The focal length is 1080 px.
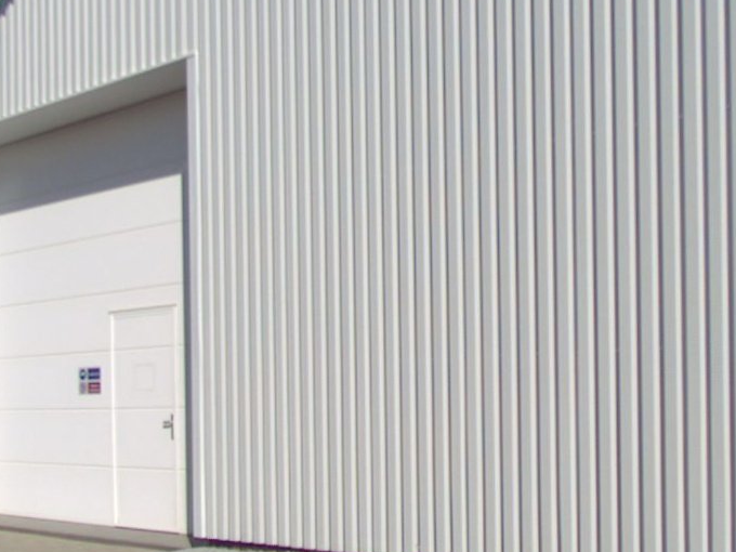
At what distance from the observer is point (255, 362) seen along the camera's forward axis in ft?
29.7

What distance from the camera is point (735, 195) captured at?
6.59 m

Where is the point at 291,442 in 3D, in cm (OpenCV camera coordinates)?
(-62, 132, 873)

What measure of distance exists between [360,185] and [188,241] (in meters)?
2.91

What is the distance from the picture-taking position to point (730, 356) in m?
6.48

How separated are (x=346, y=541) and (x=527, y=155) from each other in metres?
3.17

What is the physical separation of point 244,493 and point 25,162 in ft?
18.5

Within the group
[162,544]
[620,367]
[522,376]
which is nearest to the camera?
[620,367]

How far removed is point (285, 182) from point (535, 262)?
2510 mm

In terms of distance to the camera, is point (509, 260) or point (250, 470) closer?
point (509, 260)

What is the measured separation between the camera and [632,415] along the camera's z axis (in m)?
6.83

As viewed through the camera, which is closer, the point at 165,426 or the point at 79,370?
the point at 165,426

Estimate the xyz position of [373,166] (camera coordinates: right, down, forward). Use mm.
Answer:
(41, -801, 8345)

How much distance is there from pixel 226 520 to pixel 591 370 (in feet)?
12.2

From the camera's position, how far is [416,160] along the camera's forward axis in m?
8.12

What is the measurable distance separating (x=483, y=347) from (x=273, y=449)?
2.23 m

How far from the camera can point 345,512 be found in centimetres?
834

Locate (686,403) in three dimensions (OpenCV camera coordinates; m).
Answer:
(1.95, 0.76, 6.59)

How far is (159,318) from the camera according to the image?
11.0m

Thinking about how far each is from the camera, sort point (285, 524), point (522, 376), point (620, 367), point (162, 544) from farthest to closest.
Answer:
point (162, 544) → point (285, 524) → point (522, 376) → point (620, 367)

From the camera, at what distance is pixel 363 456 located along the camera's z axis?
8228 mm

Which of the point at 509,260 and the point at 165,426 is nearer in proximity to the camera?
the point at 509,260

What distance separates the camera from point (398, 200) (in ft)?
27.0
